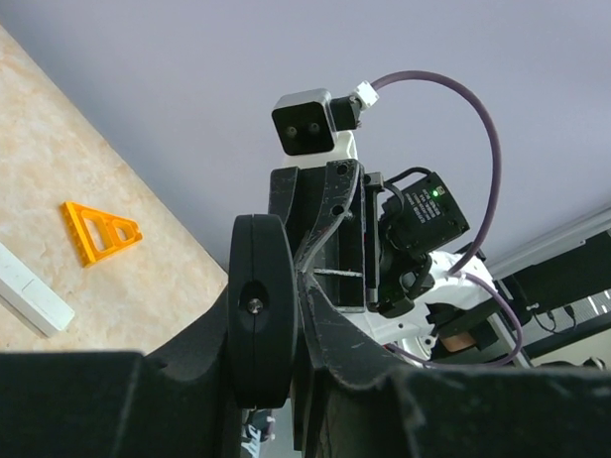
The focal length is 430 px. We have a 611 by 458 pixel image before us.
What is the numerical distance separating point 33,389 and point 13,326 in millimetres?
501

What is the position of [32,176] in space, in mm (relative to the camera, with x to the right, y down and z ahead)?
(-374, -71, 556)

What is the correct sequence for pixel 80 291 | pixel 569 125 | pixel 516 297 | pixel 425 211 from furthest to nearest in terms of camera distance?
pixel 516 297
pixel 569 125
pixel 80 291
pixel 425 211

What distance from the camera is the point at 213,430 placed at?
0.243 feet

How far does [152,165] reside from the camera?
2.702 feet

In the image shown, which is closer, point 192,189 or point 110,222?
point 110,222

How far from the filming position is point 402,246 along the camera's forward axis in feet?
1.182

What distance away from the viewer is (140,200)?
745 mm

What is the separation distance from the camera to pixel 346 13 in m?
0.701

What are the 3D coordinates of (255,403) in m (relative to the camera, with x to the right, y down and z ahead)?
(-0.011, 0.037, 0.091)

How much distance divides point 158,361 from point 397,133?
77.0 cm

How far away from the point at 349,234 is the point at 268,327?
19.9 centimetres

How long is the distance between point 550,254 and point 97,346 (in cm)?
89.0

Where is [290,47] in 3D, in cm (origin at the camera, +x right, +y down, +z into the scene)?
(-2.7, -31.0, 72.4)

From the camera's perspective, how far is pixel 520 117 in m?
0.783

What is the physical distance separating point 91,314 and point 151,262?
0.548ft

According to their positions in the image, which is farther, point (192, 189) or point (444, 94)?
point (192, 189)

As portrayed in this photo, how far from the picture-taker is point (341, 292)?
0.278 metres

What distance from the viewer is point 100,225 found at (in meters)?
0.612

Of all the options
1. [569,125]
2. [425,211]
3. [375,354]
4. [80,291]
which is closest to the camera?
[375,354]

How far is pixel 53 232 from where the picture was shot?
0.539 meters

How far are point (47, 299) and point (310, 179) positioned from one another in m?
0.348

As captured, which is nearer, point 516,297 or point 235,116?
point 235,116
